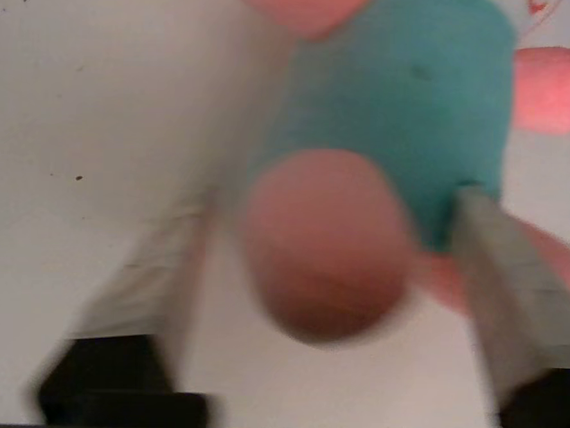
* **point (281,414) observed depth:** 14 cm
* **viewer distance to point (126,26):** 15 cm
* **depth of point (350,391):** 15 cm
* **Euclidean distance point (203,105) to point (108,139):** 3 cm
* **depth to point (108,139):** 14 cm
